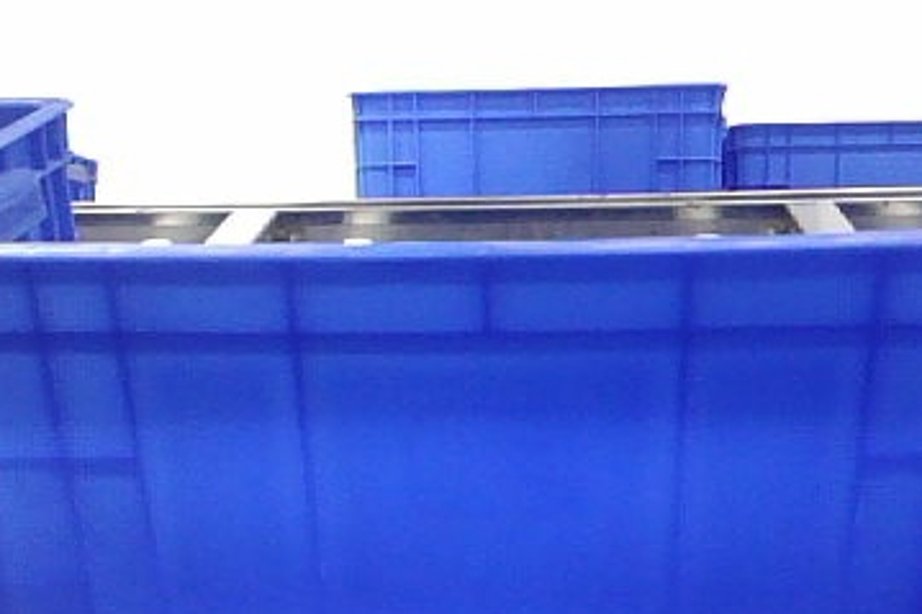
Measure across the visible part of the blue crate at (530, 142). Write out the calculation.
Real span ≈ 42.1 cm
Edge pixels: (359, 147), (721, 137)
Span in the image = √((721 − 359)² + (147 − 137)²) = 362 px
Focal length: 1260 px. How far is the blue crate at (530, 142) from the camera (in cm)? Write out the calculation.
Distance from the camera = focal length × real span / span in the image = 1260 × 42.1 / 362 = 146.5 cm
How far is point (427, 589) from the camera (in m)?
0.496
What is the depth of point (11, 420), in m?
0.475
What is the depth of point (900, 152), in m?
1.770
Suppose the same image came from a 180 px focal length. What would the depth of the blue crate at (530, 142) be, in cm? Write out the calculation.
Distance from the camera = focal length × real span / span in the image = 180 × 42.1 / 362 = 20.9 cm
